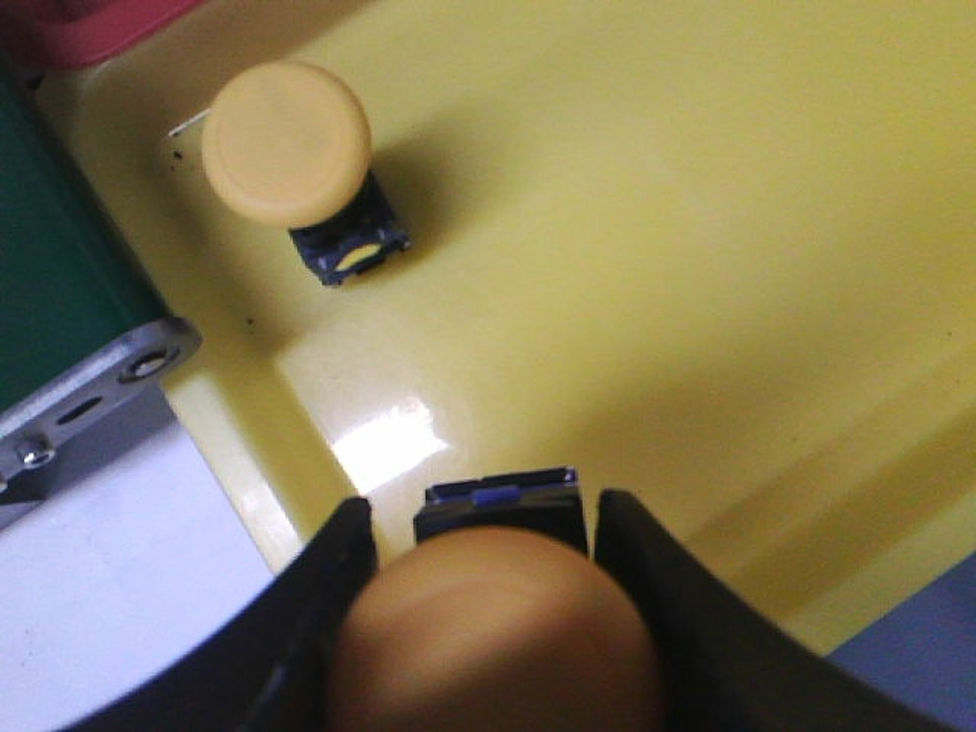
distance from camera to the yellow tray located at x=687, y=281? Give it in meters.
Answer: 0.247
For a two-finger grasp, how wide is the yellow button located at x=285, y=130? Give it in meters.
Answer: 0.038
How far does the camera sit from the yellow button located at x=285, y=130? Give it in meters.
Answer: 0.175
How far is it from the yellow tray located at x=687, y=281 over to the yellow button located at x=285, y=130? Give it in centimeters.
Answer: 13.7
